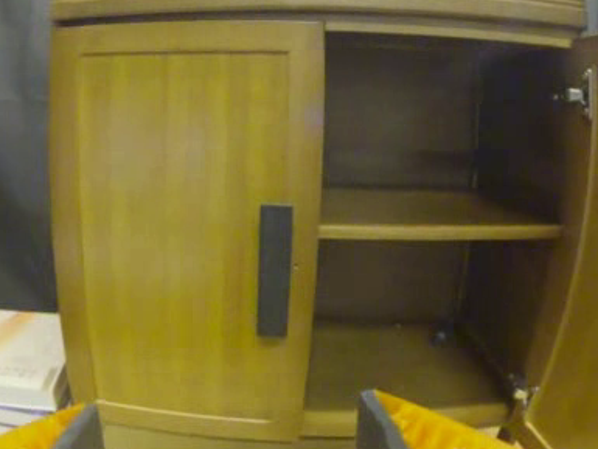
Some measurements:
Input: Is the surface at (84, 148) nearer than 100 millimeters to the camera or not? Answer in JSON.
Output: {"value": false}
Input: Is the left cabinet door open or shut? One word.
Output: Shut
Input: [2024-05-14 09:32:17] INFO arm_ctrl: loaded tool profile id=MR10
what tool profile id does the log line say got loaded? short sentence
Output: The loaded tool profile id is MR10.
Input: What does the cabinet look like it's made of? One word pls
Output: Wood
Input: The surface at (52, 400) or the black handle at (274, 271): which one is nearer the camera? Answer in JSON.
Output: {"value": "black handle at (274, 271)"}
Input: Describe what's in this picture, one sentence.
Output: A wooden cabinet with its left door closed and its right door open, showing a nearly empty interior with a shelf, with orange gripper fingers at the bottom edge and some books or papers at the lower left.
